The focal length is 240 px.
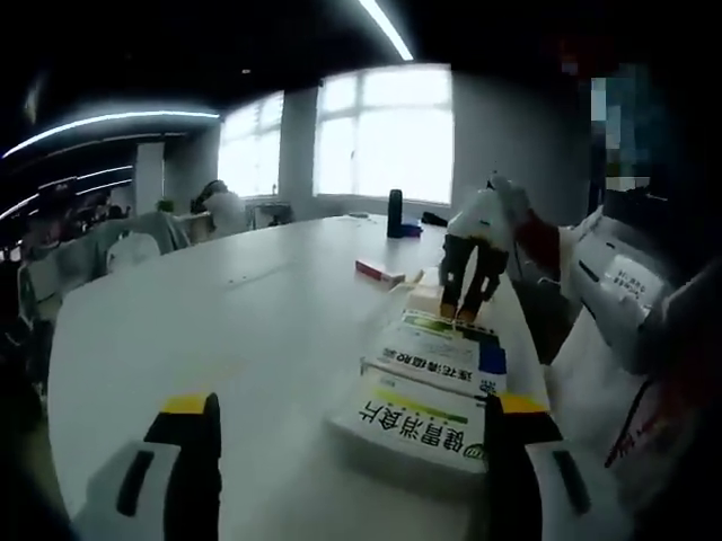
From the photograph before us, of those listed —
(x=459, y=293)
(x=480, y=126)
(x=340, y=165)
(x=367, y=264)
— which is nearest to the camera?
(x=459, y=293)

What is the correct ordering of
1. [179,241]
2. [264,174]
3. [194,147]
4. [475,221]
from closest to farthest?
[475,221], [179,241], [264,174], [194,147]

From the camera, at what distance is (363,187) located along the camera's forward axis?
2.679 meters

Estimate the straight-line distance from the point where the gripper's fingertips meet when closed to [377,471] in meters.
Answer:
0.103

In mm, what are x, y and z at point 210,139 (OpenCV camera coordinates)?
(-2993, -2967, 3487)

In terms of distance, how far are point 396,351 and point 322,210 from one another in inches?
117.36

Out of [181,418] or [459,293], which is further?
[459,293]

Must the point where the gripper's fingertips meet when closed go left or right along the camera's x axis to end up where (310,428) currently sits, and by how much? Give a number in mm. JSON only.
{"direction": "left", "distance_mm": 41}

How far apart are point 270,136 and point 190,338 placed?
3.730 meters

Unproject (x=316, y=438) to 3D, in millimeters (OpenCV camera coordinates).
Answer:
(-37, 135, 178)

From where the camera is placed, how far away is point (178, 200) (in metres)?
4.249

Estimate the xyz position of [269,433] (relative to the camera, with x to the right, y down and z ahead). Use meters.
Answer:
(-0.081, 0.134, 0.176)

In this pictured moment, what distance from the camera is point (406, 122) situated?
217.2cm

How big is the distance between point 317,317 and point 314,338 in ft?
0.200

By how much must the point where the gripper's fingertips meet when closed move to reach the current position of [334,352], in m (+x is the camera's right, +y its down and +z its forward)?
(-0.028, 0.035, 0.176)

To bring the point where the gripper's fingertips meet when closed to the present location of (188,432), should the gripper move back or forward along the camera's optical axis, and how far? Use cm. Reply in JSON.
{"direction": "back", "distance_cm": 6.6}

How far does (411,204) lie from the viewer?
2.454 metres

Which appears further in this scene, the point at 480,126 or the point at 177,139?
the point at 177,139

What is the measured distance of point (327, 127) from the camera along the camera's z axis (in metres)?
2.594

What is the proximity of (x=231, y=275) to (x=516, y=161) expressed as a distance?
2532 mm

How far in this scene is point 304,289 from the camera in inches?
19.14

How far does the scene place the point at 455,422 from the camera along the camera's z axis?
0.426ft

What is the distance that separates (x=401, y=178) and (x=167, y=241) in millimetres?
2322

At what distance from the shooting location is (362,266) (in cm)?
59.5

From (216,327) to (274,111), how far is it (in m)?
3.817

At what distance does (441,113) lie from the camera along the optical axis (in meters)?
1.961

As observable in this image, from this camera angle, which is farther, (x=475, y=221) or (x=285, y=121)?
(x=285, y=121)
